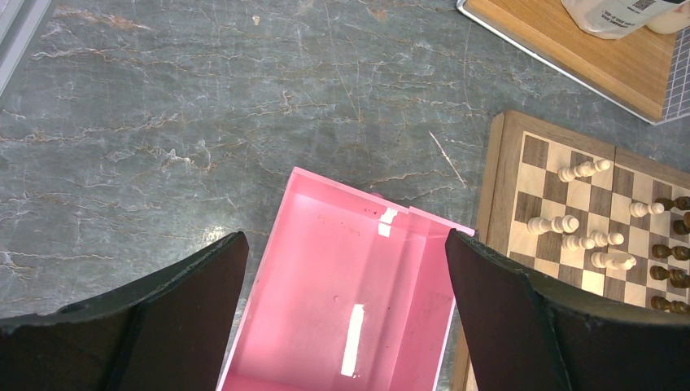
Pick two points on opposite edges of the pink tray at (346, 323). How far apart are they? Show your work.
Physical size ≈ 16.1 cm
Edge pixels: (256, 277), (445, 341)
Apparent size = √((445 − 256)² + (341 − 277)²) = 200 px
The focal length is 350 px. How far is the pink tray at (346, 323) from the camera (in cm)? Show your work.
Depth = focal length × physical size ÷ apparent size = 350 × 16.1 ÷ 200 = 28.2 cm
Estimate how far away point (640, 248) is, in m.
0.384
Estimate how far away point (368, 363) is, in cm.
31.3
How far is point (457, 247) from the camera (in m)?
0.134
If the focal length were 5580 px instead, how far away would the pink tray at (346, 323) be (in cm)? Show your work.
Depth = focal length × physical size ÷ apparent size = 5580 × 16.1 ÷ 200 = 449.2 cm
